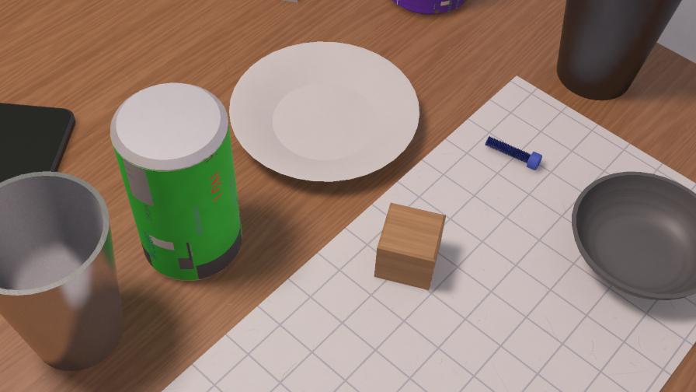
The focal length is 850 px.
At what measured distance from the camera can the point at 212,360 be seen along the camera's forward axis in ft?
1.714

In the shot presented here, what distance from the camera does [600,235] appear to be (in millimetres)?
582

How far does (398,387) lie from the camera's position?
515 mm

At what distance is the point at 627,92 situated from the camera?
2.211 feet

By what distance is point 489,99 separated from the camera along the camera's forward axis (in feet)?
2.183

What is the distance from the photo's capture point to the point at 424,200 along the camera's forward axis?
601mm

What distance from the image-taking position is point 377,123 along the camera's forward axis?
64.0cm

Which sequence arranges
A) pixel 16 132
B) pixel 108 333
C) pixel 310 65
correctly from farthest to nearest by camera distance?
pixel 310 65 > pixel 16 132 > pixel 108 333

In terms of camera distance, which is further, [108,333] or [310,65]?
[310,65]

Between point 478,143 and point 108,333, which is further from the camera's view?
point 478,143

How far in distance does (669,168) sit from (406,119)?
0.196m

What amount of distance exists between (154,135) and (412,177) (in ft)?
0.686

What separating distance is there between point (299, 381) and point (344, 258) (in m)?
0.093

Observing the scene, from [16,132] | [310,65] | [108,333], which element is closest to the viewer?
[108,333]

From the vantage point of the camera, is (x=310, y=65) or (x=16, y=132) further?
(x=310, y=65)

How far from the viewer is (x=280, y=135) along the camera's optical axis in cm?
63.1

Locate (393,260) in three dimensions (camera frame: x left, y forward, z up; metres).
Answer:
(-0.029, 0.539, -0.041)

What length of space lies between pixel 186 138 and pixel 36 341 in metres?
0.141

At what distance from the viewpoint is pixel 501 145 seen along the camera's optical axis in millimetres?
622

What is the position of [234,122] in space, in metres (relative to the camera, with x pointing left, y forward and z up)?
(0.082, 0.618, 0.053)

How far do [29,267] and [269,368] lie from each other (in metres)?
0.155

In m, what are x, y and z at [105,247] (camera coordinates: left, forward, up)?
(0.127, 0.447, -0.027)

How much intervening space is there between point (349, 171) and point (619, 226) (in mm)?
190
